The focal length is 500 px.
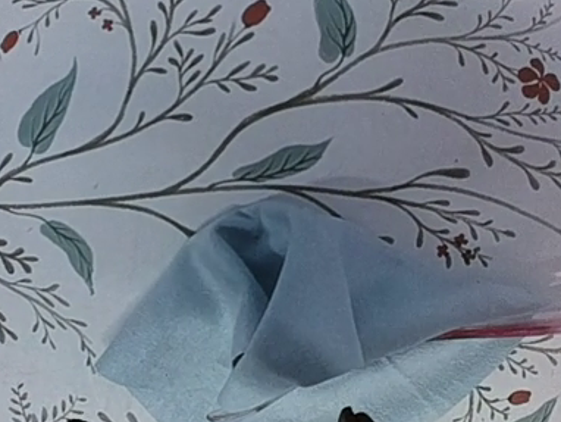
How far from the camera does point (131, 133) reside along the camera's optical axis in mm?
147

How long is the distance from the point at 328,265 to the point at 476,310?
5.1cm

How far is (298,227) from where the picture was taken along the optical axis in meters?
0.141

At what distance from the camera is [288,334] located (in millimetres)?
129

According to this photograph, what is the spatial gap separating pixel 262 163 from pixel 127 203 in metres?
0.043

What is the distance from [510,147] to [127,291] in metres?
0.128

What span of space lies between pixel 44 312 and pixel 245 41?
110 millimetres

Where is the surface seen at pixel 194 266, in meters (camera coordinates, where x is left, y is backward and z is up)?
(0.025, -0.144, -0.016)

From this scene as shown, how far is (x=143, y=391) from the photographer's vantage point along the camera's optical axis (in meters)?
0.153

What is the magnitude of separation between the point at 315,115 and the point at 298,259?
0.042 metres

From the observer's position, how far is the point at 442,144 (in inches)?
5.72

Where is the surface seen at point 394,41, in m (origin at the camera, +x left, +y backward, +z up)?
(-0.035, -0.143, 0.050)

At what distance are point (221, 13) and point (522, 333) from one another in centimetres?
13.7

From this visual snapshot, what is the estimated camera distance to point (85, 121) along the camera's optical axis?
0.484 feet

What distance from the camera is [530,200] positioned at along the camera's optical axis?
0.479 ft

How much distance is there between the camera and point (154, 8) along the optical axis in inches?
5.67

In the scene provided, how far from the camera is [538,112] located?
5.66 inches

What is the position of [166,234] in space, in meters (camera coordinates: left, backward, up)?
(0.035, -0.150, -0.007)
